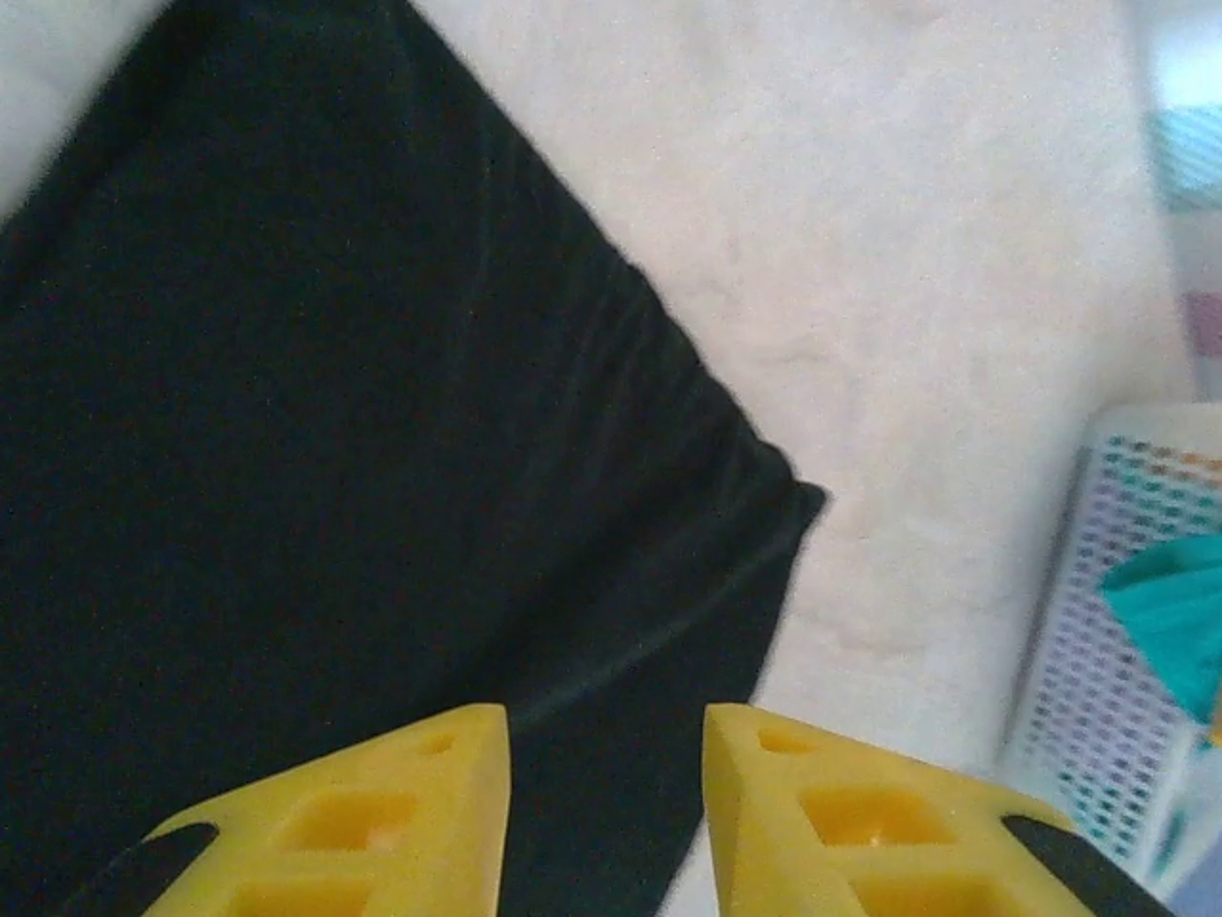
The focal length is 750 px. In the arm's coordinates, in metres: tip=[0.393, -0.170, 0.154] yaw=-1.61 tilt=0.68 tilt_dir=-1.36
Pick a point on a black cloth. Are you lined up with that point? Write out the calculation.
Black cloth: at (289, 423)
Going straight down, the gripper lands at: (294, 488)
Offset right in the image ~ 0.001 m
Offset up in the image ~ 0.017 m
Image right, in the arm's axes = (cos(yaw), sin(yaw)) = (cos(-1.61), sin(-1.61)) = (-0.039, -0.999)
Image up, in the arm's axes = (-sin(yaw), cos(yaw)) = (0.999, -0.039)
Move = offset right * image right + offset up * image up = 0.001 * (-0.039, -0.999) + 0.017 * (0.999, -0.039) = (0.017, -0.002) m
New position = tip + move = (0.393, -0.170) + (0.017, -0.002) = (0.410, -0.172) m
Length of the move = sqrt(0.017**2 + (-0.002)**2) = 0.017 m
Lined up (within 0.02 m)? 0.017 < 0.02, so yes
